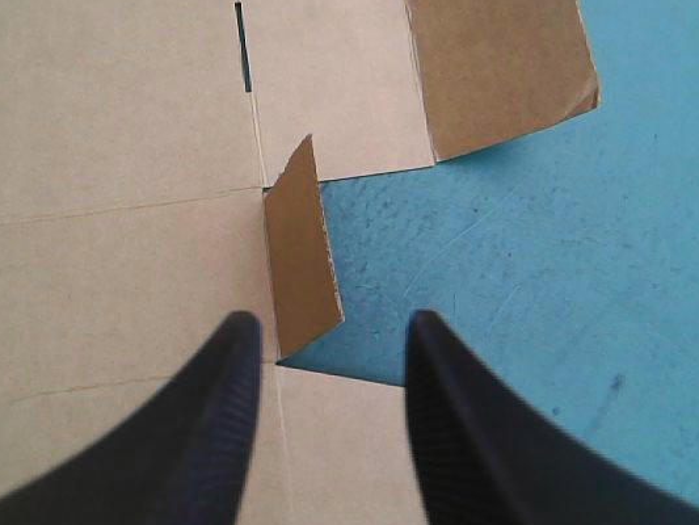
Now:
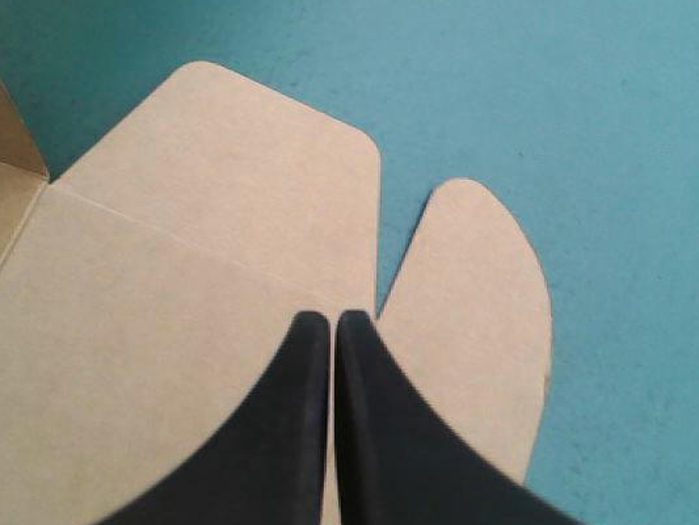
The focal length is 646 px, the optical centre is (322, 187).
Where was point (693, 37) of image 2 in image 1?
out of view
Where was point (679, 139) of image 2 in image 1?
out of view
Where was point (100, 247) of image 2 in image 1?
[246, 174]
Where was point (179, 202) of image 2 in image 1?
[317, 142]
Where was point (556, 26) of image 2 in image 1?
out of view
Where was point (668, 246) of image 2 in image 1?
out of view
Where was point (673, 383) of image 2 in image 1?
out of view
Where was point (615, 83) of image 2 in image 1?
out of view
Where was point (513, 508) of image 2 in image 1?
on the gripper
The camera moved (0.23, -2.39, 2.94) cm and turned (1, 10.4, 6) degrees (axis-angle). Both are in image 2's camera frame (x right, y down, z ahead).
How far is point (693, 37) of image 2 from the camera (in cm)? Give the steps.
In image 1: out of view, so can't triangulate
Estimated depth ≈ 43.2 cm
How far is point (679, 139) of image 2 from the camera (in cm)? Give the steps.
In image 1: out of view, so can't triangulate
Estimated depth ≈ 41.0 cm
